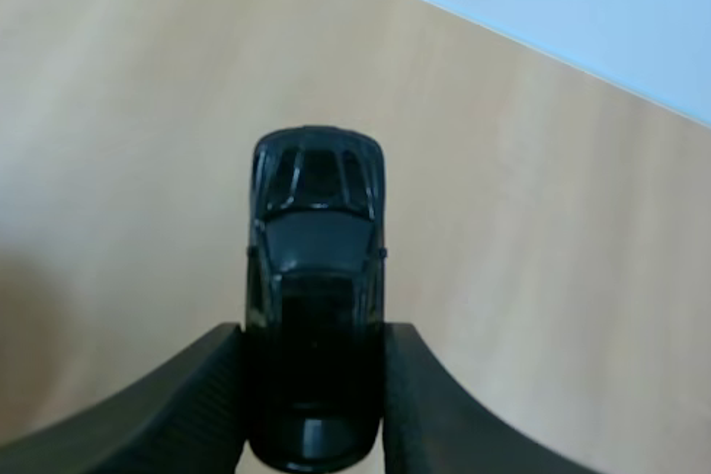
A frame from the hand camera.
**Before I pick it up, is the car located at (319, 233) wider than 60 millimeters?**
No

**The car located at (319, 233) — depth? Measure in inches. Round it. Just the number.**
4

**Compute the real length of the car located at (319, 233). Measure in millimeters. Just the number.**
66

